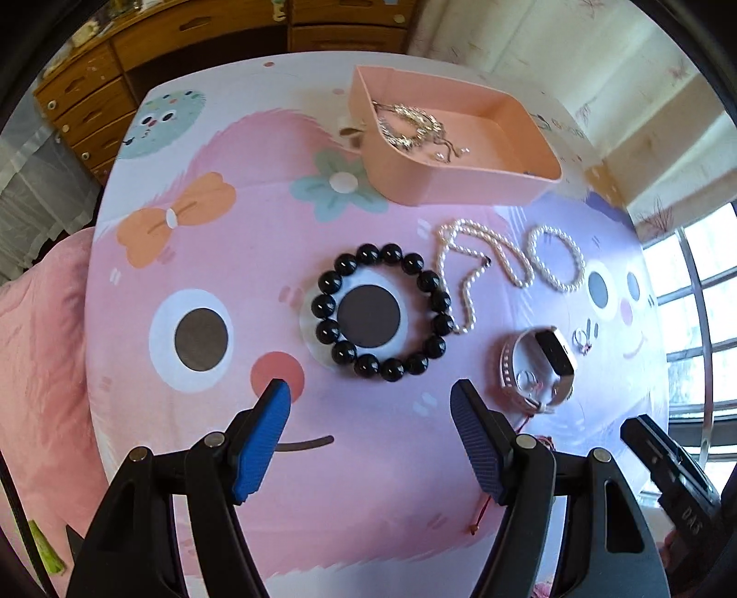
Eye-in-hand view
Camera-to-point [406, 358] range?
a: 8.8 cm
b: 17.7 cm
b
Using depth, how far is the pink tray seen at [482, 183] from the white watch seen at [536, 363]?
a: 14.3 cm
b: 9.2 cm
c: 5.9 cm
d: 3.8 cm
a
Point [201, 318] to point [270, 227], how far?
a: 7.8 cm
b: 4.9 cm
a
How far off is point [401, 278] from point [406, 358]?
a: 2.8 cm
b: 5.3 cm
b
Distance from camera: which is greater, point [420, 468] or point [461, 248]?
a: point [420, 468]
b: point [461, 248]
b
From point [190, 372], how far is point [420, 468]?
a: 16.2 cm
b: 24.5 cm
a
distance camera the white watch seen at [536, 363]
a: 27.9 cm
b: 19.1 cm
b
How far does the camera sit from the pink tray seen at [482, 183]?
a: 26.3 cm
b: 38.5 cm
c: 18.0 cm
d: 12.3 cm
c
